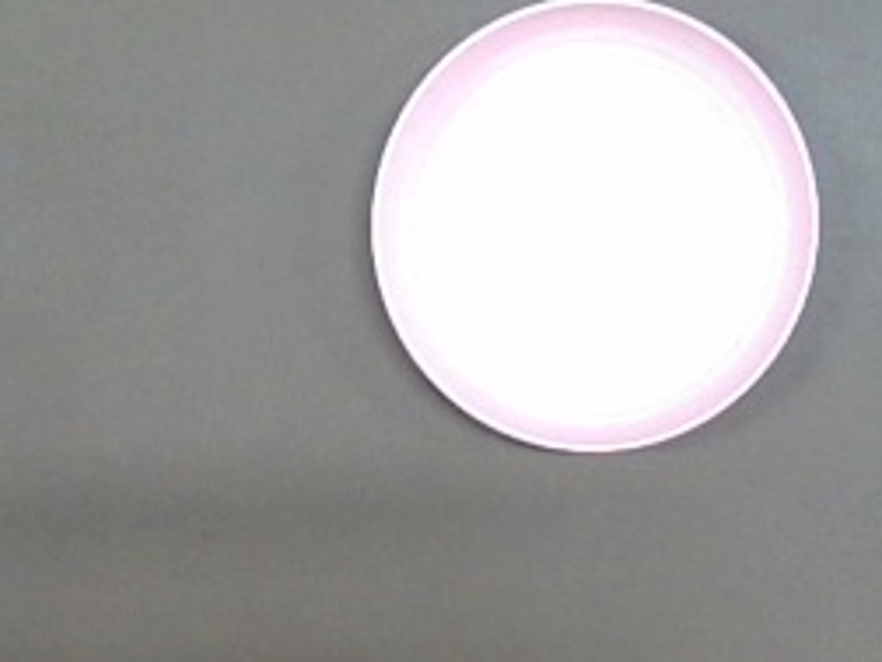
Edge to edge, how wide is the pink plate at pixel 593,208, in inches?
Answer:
7.8 inches
